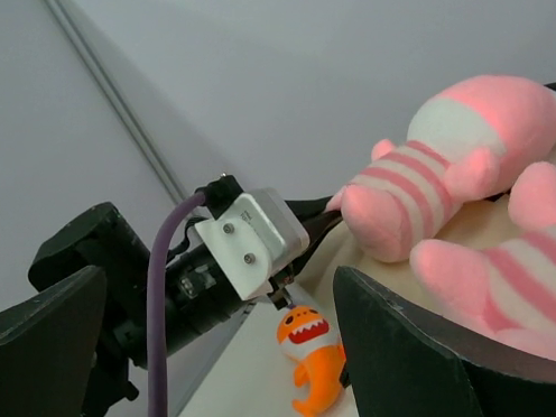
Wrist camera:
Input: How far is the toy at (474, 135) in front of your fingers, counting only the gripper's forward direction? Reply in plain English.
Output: It's 0.149 m.
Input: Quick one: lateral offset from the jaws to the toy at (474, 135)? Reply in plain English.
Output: About 0.169 m to the right, I think.
